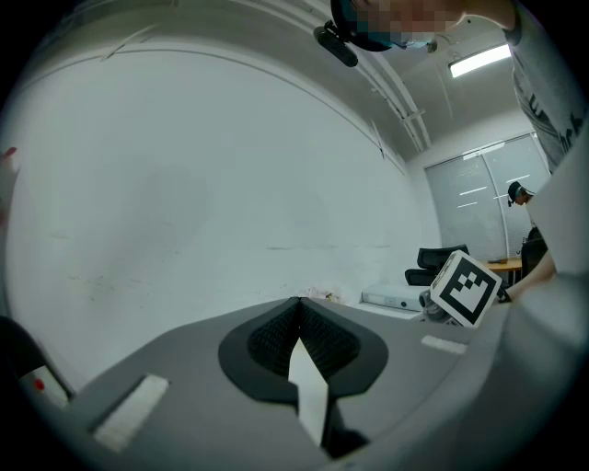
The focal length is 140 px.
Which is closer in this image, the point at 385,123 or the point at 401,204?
the point at 401,204

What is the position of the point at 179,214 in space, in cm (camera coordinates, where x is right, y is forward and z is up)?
(-32.7, 32.2, 5.2)

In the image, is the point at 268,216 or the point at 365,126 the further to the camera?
the point at 365,126

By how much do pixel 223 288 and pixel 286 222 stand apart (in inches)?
12.03

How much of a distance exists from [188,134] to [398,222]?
159.7 centimetres

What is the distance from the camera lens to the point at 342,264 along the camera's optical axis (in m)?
0.64

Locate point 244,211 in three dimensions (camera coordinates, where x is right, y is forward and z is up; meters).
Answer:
(-0.165, 0.429, 0.071)

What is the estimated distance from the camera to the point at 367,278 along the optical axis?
0.74 m

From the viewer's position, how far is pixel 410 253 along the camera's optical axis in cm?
132.2

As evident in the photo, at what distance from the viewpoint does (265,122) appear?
1.699ft

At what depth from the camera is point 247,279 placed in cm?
40.2

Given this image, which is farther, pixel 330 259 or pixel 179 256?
pixel 330 259

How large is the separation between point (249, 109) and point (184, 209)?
51.8 cm

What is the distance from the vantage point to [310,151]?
2.087 feet

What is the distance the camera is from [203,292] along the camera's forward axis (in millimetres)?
329

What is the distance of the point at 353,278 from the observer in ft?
2.21

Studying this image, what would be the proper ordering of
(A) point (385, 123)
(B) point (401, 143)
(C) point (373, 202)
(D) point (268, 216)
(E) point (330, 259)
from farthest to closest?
(B) point (401, 143) > (A) point (385, 123) > (C) point (373, 202) > (E) point (330, 259) > (D) point (268, 216)

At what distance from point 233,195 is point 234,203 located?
0.03 metres

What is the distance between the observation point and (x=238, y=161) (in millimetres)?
437

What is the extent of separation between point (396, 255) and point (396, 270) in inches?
5.30

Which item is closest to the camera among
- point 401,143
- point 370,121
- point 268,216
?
point 268,216

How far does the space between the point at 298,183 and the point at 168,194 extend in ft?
1.53

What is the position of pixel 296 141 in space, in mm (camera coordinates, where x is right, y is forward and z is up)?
(6, 598, 444)
